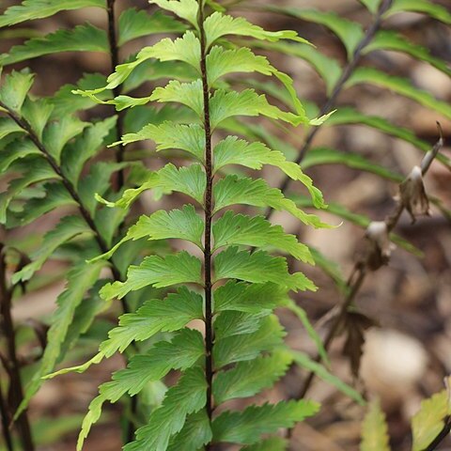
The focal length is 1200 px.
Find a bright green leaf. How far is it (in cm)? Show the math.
Location: (260, 421)
Edge pixels: (213, 432), (318, 406)
Span in pixels = √((318 − 213)² + (432 − 406)²) = 108 px
Physical span ≈ 4.9 cm
Distance = focal length × physical span / span in pixels = 1200 × 4.9 / 108 = 54.4 cm
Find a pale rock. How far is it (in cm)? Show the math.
Location: (392, 365)
Edge pixels: (391, 330), (394, 407)
Span in pixels = √((394 − 391)² + (407 − 330)²) = 77 px
Physical span ≈ 5.5 cm
Distance = focal length × physical span / span in pixels = 1200 × 5.5 / 77 = 85.7 cm
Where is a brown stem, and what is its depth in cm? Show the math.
Location: (361, 273)
Edge pixels: (287, 434), (440, 127)
Span in pixels = √((440 − 287)² + (434 − 127)²) = 343 px
Physical span ≈ 16.7 cm
Distance = focal length × physical span / span in pixels = 1200 × 16.7 / 343 = 58.4 cm
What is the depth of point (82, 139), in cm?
55.8
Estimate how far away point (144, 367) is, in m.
0.479
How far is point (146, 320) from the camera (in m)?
0.475
